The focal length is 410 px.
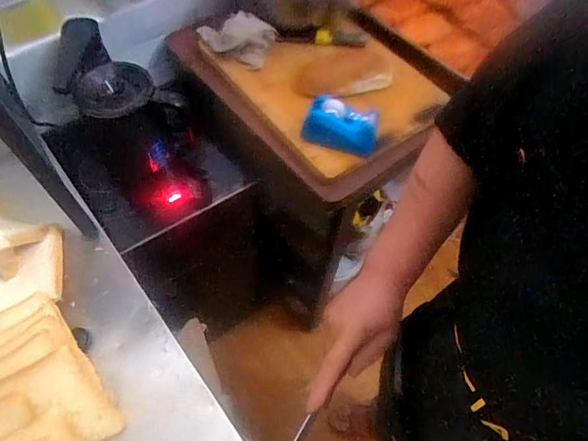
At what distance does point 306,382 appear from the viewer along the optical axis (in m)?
1.283

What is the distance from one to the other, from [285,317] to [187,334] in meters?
0.374

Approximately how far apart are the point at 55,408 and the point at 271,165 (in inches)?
20.36

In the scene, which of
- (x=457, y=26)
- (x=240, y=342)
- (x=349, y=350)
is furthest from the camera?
(x=240, y=342)

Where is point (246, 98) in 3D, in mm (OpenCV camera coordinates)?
(-81, -210, 698)

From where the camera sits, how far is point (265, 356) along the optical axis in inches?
49.60

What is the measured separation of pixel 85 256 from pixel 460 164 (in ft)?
1.547

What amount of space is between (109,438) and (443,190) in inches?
17.40

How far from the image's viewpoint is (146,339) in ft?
1.620

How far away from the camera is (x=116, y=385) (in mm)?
470

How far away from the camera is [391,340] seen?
1.366 feet

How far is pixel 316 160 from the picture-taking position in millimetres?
625

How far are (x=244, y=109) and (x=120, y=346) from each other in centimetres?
41.6

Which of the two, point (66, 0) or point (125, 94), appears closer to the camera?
point (125, 94)

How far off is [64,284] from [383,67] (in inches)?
22.87

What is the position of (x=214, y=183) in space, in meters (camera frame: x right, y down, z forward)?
(-0.153, -0.070, 0.783)

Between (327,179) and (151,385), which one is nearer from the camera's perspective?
(151,385)

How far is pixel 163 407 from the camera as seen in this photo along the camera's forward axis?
0.466 metres

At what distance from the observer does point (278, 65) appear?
2.266ft

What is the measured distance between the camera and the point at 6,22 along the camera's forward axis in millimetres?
628

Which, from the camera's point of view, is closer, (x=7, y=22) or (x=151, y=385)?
(x=151, y=385)

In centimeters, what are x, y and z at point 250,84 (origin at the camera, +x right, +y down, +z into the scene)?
(-7.4, -23.1, 69.4)

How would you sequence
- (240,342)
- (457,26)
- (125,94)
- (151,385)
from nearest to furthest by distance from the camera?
1. (151,385)
2. (125,94)
3. (457,26)
4. (240,342)
